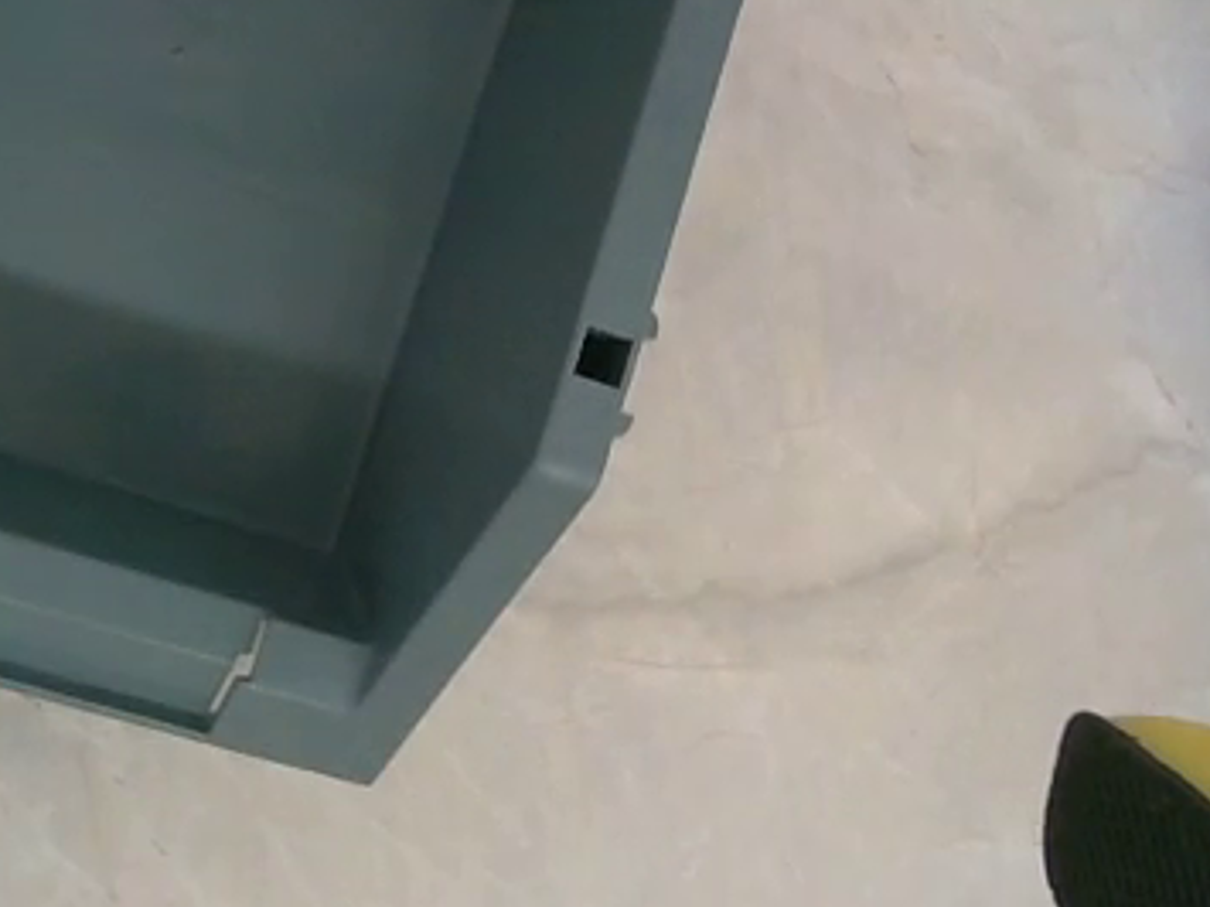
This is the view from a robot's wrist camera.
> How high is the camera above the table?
28.5 centimetres
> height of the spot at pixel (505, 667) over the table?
0.0 centimetres
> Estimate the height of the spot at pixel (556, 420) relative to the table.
11.4 centimetres
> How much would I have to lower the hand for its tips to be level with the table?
19.3 centimetres
